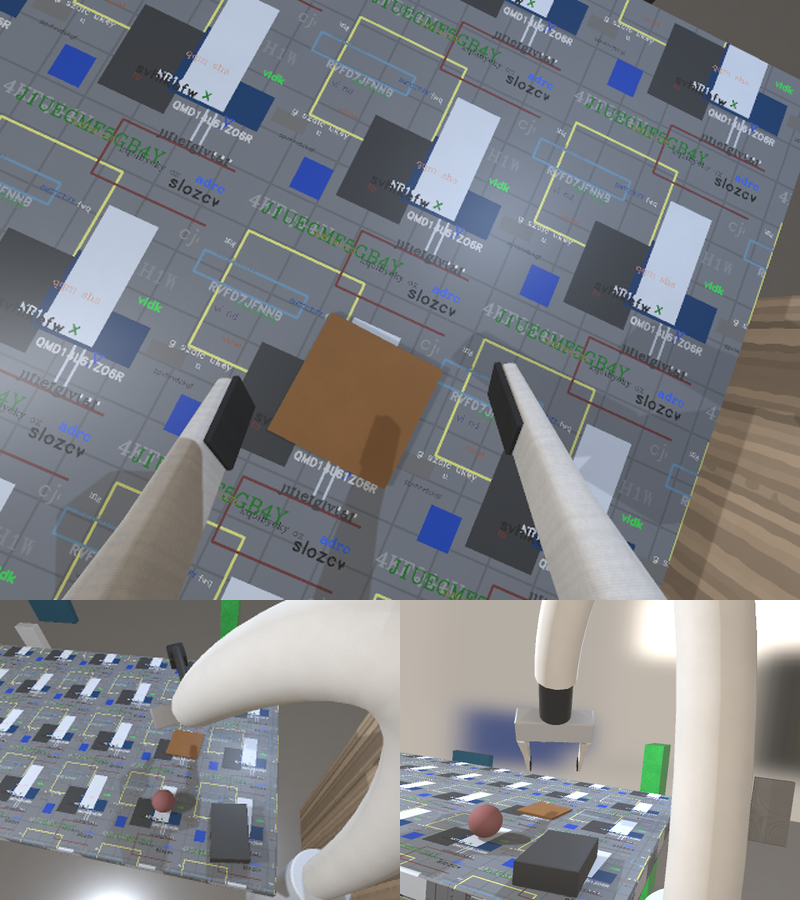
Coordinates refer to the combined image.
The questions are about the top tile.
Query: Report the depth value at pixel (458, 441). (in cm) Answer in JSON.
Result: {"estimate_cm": 18.0}
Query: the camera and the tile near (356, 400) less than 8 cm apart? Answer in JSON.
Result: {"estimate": false}
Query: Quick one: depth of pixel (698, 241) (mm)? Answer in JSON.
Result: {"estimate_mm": 200}
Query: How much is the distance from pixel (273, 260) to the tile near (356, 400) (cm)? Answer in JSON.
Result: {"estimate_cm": 9.2}
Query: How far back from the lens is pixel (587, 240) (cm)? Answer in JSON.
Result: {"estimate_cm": 19.5}
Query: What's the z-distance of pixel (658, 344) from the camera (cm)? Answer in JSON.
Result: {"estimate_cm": 19.3}
